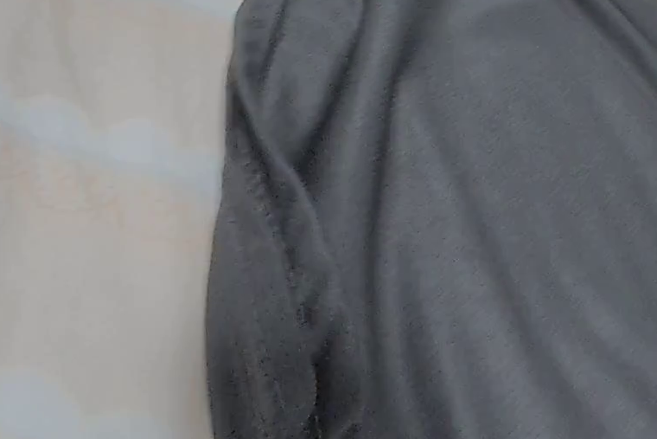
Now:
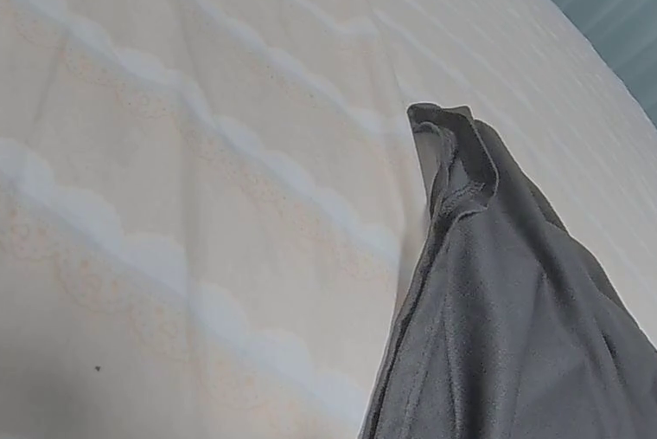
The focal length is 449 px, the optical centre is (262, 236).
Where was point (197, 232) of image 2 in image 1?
out of view
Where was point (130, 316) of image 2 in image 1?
out of view
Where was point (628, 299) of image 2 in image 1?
out of view
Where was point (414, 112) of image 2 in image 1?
out of view
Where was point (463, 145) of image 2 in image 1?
out of view
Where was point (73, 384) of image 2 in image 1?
out of view
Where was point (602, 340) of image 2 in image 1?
out of view
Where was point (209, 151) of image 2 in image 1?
out of view
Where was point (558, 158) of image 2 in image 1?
out of view
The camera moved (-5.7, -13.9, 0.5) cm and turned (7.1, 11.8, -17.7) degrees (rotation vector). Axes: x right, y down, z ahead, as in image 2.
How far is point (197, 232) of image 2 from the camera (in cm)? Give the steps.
Same point in image 1: out of view, so can't triangulate
Depth: about 16.3 cm
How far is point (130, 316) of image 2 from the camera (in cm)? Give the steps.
Same point in image 1: out of view, so can't triangulate
Depth: about 13.8 cm
